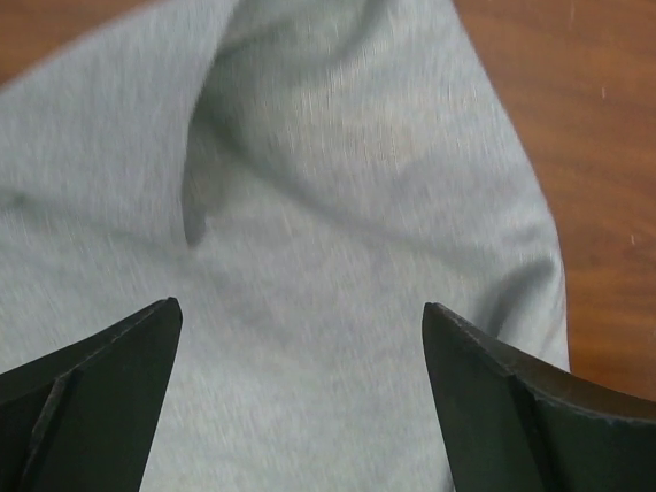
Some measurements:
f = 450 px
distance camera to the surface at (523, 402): 8 cm
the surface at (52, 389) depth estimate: 8 cm
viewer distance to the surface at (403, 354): 28 cm
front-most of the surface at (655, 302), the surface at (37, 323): The surface at (37, 323)
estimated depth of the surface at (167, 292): 25 cm
